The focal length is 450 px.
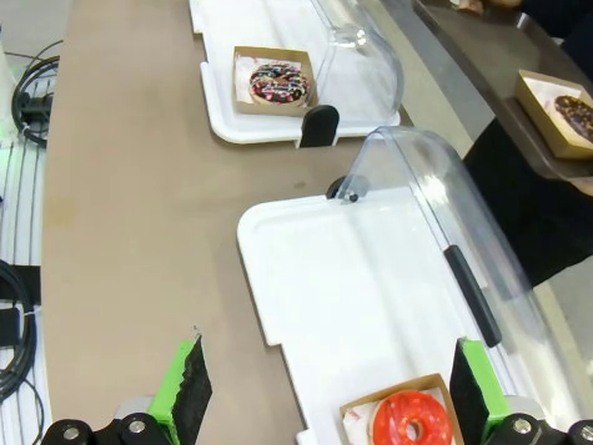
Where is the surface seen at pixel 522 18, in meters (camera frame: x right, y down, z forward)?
(0.370, -0.341, 0.631)

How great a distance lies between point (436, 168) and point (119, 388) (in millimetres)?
410

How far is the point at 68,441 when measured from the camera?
0.272 feet

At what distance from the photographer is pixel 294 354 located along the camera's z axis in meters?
0.483

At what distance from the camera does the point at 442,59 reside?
256.1cm

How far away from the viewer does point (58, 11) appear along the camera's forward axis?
82.76 inches

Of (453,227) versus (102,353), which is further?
(102,353)

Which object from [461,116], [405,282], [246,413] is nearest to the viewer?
[246,413]

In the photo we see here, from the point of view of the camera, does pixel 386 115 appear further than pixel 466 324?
Yes

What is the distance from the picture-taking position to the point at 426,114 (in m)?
2.226

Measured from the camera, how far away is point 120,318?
0.485 m

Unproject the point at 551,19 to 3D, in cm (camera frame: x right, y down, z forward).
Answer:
(43.8, -35.7, 64.4)

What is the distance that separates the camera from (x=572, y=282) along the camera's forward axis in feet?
6.051

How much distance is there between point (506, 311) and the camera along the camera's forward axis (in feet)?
1.171

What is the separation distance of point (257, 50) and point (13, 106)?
0.500 meters

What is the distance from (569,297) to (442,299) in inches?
64.27

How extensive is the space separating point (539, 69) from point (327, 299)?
442 mm

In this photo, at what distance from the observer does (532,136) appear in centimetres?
44.2

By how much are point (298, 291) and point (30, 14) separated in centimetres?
248.9

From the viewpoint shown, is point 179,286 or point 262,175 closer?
point 179,286

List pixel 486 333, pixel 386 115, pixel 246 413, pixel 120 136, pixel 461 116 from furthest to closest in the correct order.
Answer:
pixel 461 116 → pixel 386 115 → pixel 120 136 → pixel 246 413 → pixel 486 333

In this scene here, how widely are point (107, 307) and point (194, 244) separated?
132 mm

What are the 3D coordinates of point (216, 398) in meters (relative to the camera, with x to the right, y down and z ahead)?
(-0.088, 0.189, 0.459)
